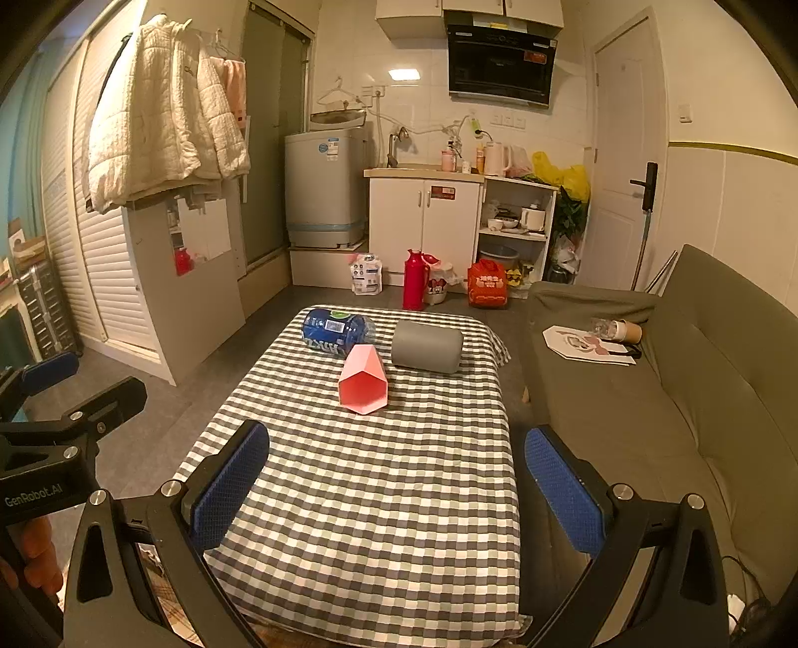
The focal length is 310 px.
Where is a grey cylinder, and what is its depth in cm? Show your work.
Location: (425, 347)
Edge pixels: (392, 341), (461, 352)
Span in the image = sqrt((461 - 392)^2 + (352 - 341)^2) = 70 px
True span: about 10.3 cm
Depth = focal length * true span / span in the image = 310 * 10.3 / 70 = 45.6 cm
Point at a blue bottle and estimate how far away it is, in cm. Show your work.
Location: (333, 331)
Edge pixels: (302, 326), (373, 340)
Span in the image = sqrt((373 - 302)^2 + (340 - 326)^2) = 72 px
True span: about 12.1 cm
Depth = focal length * true span / span in the image = 310 * 12.1 / 72 = 52.1 cm
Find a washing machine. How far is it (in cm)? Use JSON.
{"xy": [325, 160], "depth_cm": 163.5}
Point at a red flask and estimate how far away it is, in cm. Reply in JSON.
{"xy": [417, 270], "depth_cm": 165.4}
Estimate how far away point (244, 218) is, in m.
1.52
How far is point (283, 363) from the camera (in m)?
0.49
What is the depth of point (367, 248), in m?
2.03
